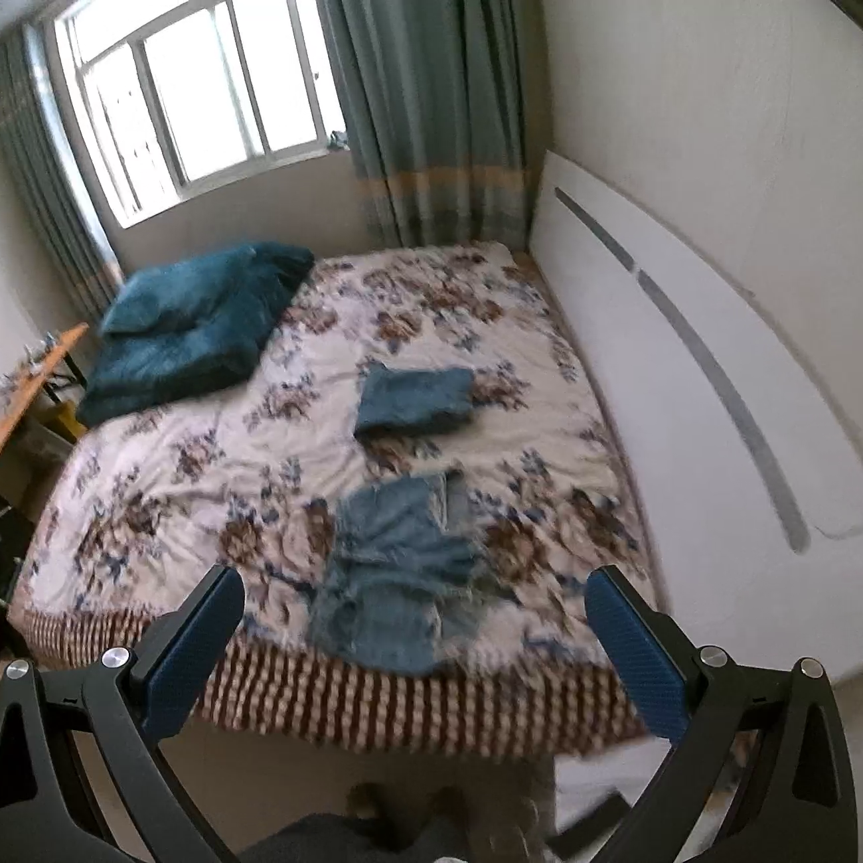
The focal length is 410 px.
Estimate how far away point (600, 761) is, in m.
0.53
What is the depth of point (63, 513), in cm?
103.8
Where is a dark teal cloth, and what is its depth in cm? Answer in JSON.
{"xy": [186, 330], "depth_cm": 132.2}
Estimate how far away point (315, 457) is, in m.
1.04
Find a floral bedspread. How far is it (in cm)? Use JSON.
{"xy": [241, 477], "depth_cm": 102.4}
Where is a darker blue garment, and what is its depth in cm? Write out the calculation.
Position in the image: (400, 403)
Edge pixels: (361, 400), (472, 404)
Size in the image = √((472 − 361)² + (404 − 400)²) = 111 px
Real size ≈ 29.0 cm
Depth = focal length × real size ÷ size in the image = 410 × 29.0 ÷ 111 = 107.1 cm
